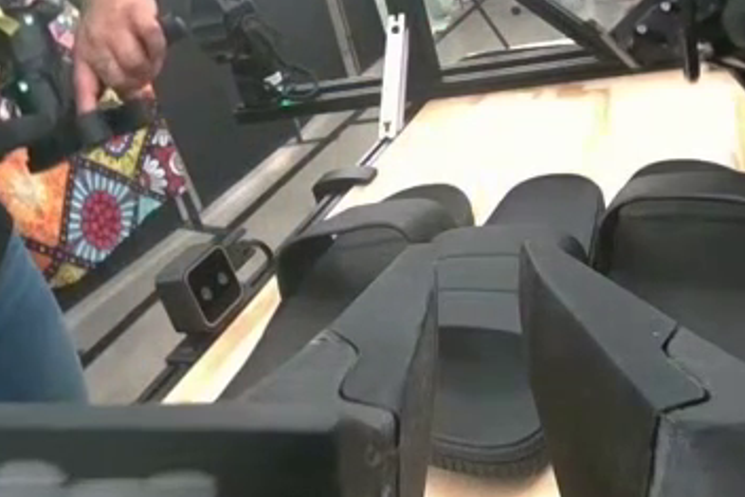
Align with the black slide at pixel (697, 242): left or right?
right

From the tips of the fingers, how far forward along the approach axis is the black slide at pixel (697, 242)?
0.222 meters

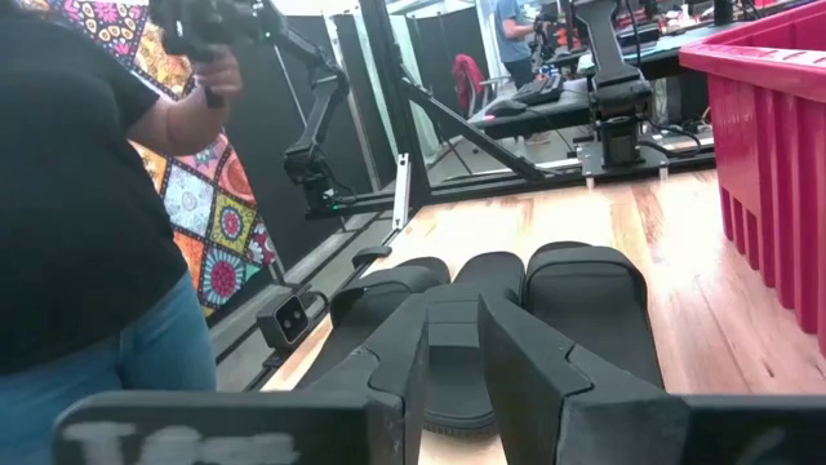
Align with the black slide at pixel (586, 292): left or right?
right

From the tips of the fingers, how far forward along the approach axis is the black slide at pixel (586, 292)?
0.222 meters

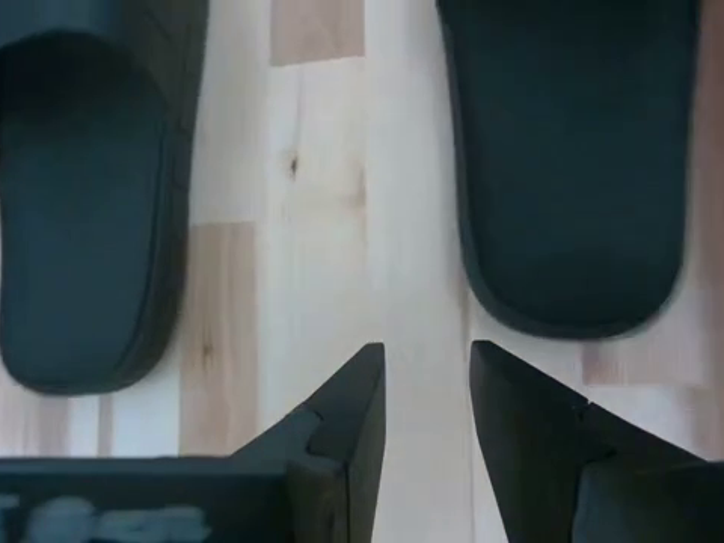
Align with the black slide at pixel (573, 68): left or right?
right

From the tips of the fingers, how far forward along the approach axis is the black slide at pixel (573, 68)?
0.097 meters

